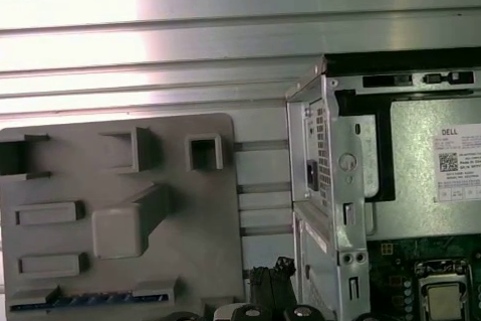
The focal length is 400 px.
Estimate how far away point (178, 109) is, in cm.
37.7
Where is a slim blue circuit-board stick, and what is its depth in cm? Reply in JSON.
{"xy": [89, 299], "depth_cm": 35.1}
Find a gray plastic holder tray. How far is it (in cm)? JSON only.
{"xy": [197, 214], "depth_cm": 36.8}
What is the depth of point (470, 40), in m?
0.383
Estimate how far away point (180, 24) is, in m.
0.379
